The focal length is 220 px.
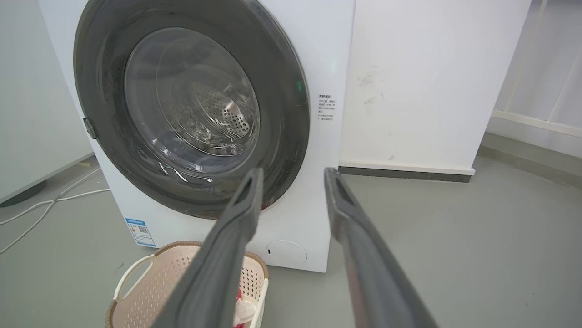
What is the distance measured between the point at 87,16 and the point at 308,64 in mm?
392

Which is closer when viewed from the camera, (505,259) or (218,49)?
(218,49)

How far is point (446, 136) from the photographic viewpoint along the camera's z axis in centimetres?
96.7

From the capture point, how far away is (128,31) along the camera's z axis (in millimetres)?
393

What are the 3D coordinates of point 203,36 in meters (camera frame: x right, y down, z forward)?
(-0.145, -0.216, 0.385)

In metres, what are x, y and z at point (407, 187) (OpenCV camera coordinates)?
(0.551, 0.114, 1.037)

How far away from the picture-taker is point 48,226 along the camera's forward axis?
2.809 feet

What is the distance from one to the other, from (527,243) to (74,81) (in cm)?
139.0

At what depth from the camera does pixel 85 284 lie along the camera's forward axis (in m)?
0.644

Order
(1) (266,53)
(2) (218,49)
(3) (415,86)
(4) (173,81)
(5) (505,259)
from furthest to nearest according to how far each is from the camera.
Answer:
(3) (415,86) > (5) (505,259) > (4) (173,81) > (2) (218,49) > (1) (266,53)

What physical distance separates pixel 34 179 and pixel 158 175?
964 millimetres

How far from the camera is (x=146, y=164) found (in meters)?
0.526

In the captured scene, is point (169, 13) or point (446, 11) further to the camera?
point (446, 11)

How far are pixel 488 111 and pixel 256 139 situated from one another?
0.994m

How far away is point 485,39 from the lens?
30.89 inches

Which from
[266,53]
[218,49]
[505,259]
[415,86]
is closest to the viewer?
[266,53]

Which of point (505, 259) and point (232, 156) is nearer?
point (232, 156)

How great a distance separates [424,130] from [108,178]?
1.156 m

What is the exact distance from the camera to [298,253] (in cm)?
61.3

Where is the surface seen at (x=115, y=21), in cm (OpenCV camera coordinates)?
(-29.9, -24.4, 37.9)

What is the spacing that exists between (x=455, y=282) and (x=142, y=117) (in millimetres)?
939

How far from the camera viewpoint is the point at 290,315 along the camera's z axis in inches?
22.39

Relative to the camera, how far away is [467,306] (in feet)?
1.860
